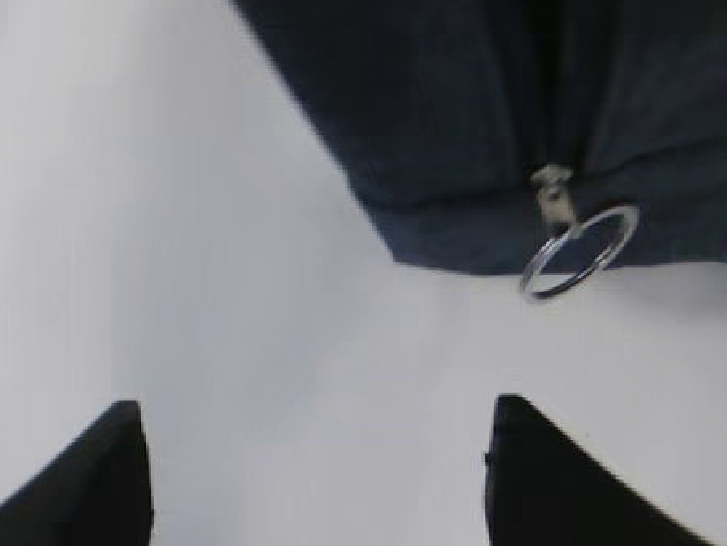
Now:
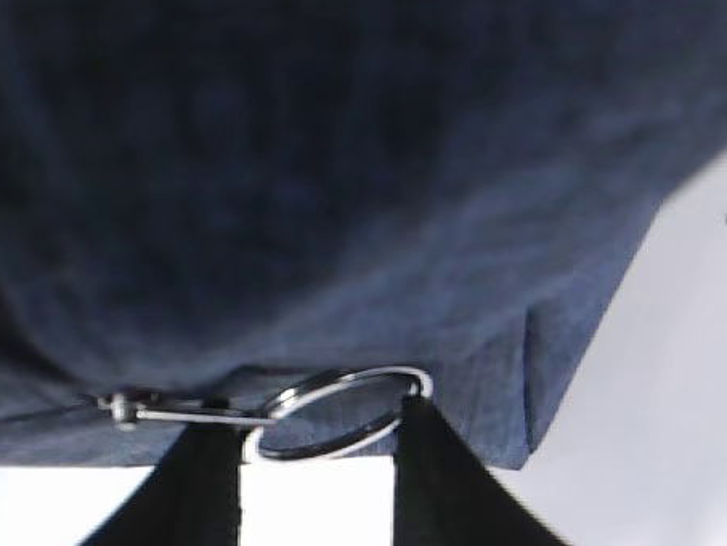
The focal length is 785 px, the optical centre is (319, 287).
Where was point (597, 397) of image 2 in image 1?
out of view
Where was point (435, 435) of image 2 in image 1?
on the gripper
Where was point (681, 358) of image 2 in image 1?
out of view
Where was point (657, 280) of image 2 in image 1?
out of view
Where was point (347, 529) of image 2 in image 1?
[629, 323]
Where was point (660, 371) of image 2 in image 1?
out of view
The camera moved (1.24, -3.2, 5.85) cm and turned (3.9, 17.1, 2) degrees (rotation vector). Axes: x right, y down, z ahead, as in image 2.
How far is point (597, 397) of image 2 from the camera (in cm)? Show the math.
In image 1: out of view, so can't triangulate
Estimated depth ≈ 18.1 cm
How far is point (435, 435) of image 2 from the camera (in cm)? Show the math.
In image 1: it moves with the camera, so can't triangulate
Estimated depth ≈ 10.4 cm
